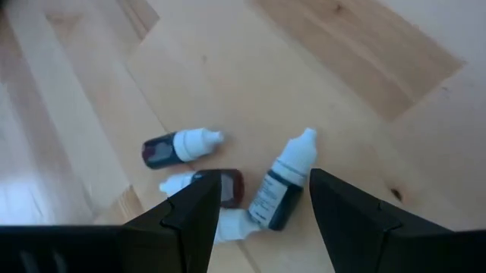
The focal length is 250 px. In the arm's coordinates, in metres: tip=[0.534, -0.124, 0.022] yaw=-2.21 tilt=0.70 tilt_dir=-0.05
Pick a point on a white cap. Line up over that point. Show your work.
White cap: pixel (196, 141)
Where the gripper would land: (268, 181)
Error right in the image ~ -0.040 m
Error up in the image ~ 0.022 m
Image right, in the arm's axes = (cos(yaw), sin(yaw)) = (cos(-2.21), sin(-2.21)) = (-0.597, -0.803)
Image up, in the arm's axes = (-sin(yaw), cos(yaw)) = (0.803, -0.597)
Move = error right * image right + error up * image up = -0.040 * (-0.597, -0.803) + 0.022 * (0.803, -0.597) = (0.042, 0.019) m
Target = tip + move = (0.534, -0.124) + (0.042, 0.019) = (0.576, -0.105) m
Distance to move = sqrt(0.042**2 + 0.019**2) = 0.046 m
Lined up already (within 0.02 m)? 0.046 >= 0.02, so no
